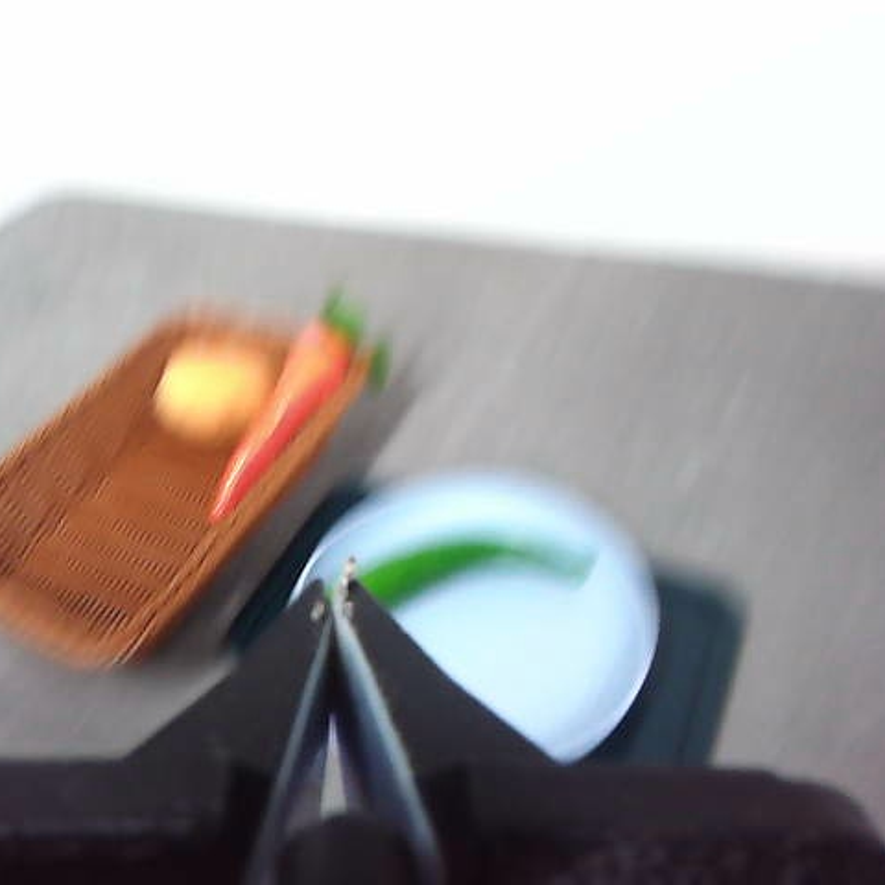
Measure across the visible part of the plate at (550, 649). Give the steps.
Real size ≈ 19.0 cm
Opposite edges: (365, 500), (644, 677)
Size in pixels = √((644 − 365)² + (677 − 500)²) = 330 px
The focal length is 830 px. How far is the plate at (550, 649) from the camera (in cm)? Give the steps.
Depth = focal length × real size ÷ size in pixels = 830 × 19.0 ÷ 330 = 47.8 cm
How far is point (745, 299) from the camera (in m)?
0.659
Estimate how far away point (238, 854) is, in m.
0.063
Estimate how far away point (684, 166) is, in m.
0.677
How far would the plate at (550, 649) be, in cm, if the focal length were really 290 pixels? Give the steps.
Depth = focal length × real size ÷ size in pixels = 290 × 19.0 ÷ 330 = 16.7 cm
